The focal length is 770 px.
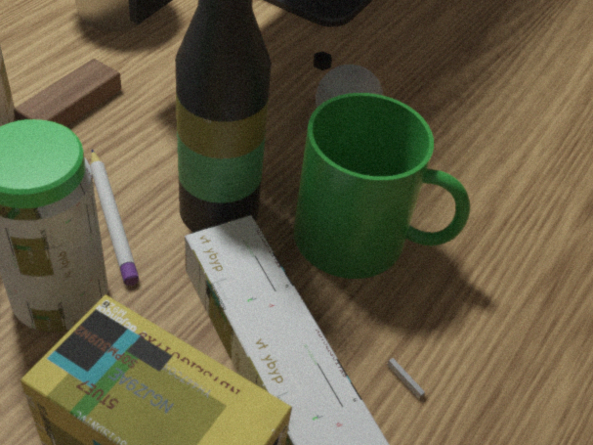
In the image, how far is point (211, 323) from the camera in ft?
1.708

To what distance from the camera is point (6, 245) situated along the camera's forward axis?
0.437 meters

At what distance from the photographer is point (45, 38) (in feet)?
2.305

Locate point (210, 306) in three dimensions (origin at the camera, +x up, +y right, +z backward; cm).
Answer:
(-5.5, -5.7, -51.0)

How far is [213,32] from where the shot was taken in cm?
44.7

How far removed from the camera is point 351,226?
514mm

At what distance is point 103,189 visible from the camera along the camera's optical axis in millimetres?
576

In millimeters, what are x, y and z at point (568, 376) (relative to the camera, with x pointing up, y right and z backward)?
(-104, 183, -519)

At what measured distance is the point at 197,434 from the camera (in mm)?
389

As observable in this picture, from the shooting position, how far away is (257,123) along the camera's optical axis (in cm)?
49.8

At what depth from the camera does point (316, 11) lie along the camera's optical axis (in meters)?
0.755

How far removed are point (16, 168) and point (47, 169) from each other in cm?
1.6

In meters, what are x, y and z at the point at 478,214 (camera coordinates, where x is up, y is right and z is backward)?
(0.006, 0.144, -0.610)

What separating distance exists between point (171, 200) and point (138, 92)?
5.07 inches

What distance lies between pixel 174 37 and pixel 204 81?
280 mm
